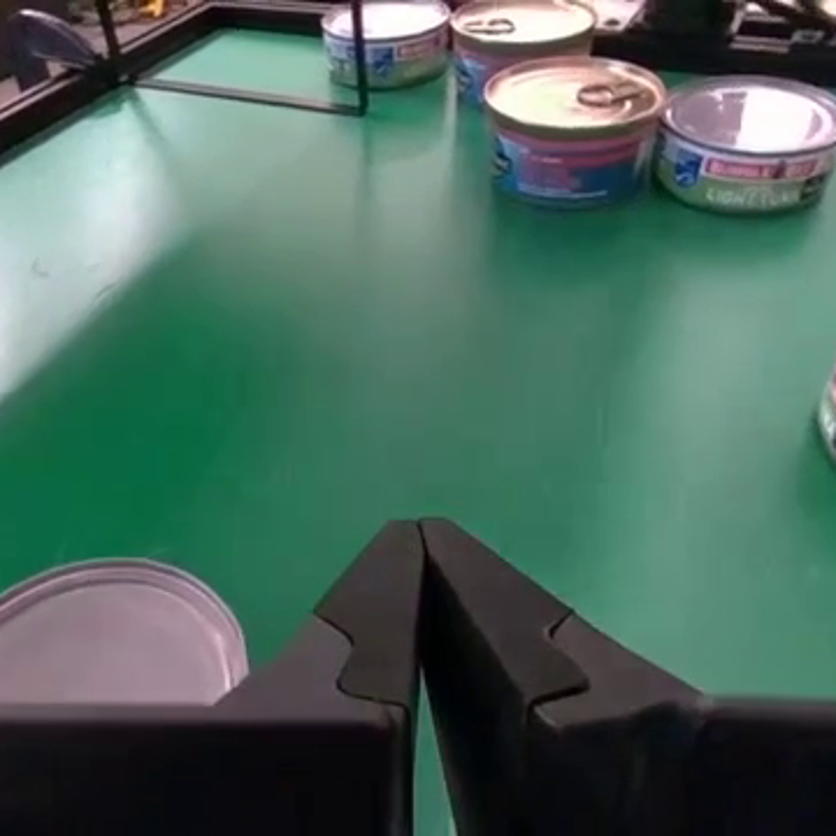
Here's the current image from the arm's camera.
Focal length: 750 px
The gold-lidded tin at pixel <581, 121> lies at roughly 34.3 cm from the camera.
Laterally, the gold-lidded tin at pixel <581, 121> lies away from the gripper tips by 9.2 cm right.
The left-right offset of the silver tin at pixel <751, 140> with respect to the end effector is 16.9 cm right.
According to the wrist camera, the silver-lidded tin at pixel <84, 639> sits relative to the claw's center line at 5.5 cm down.
From the hand's current position, the silver-lidded tin at pixel <84, 639> is to the left.
Judging by eye, the silver tin at pixel <751, 140> is 34.1 cm from the camera.
